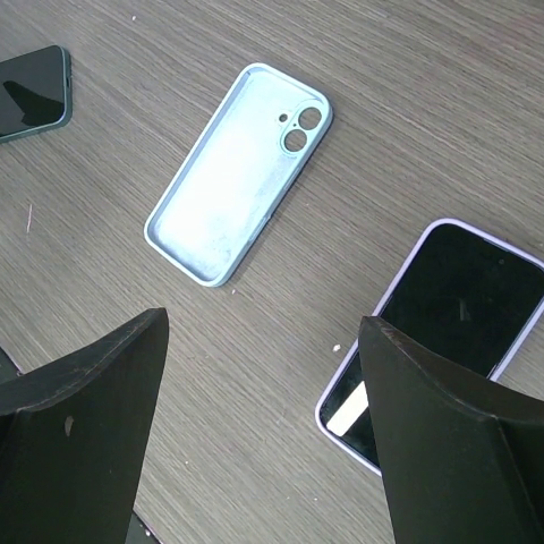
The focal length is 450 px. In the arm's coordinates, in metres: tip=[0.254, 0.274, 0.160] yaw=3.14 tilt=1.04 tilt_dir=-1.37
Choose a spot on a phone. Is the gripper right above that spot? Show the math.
Phone: pixel (14, 99)
Going straight down, the gripper lands at: (338, 327)
Gap right in the picture ≈ -0.276 m
Gap up in the picture ≈ 0.195 m
Picture right, in the arm's axes = (cos(yaw), sin(yaw)) = (cos(3.14), sin(3.14)) = (-1.000, 0.002)
Picture up, in the arm's axes = (-sin(yaw), cos(yaw)) = (-0.002, -1.000)
Move = gap right * picture right + gap up * picture up = -0.276 * (-1.000, 0.002) + 0.195 * (-0.002, -1.000) = (0.276, -0.196) m
Target = tip + move = (0.254, 0.274) + (0.276, -0.196) = (0.530, 0.078) m
Length of the move = sqrt(0.276^2 + (-0.196)^2) = 0.339 m
Lined up (within 0.02 m)? 0.339 >= 0.02, so no
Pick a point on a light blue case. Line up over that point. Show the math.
Light blue case: pixel (240, 169)
Going straight down, the gripper lands at: (338, 327)
Gap right in the picture ≈ -0.065 m
Gap up in the picture ≈ 0.110 m
Picture right, in the arm's axes = (cos(yaw), sin(yaw)) = (cos(3.14), sin(3.14)) = (-1.000, 0.002)
Picture up, in the arm's axes = (-sin(yaw), cos(yaw)) = (-0.002, -1.000)
Move = gap right * picture right + gap up * picture up = -0.065 * (-1.000, 0.002) + 0.110 * (-0.002, -1.000) = (0.065, -0.110) m
Target = tip + move = (0.254, 0.274) + (0.065, -0.110) = (0.319, 0.164) m
Length of the move = sqrt(0.065^2 + (-0.110)^2) = 0.128 m
Lined up already (within 0.02 m)? 0.128 >= 0.02, so no
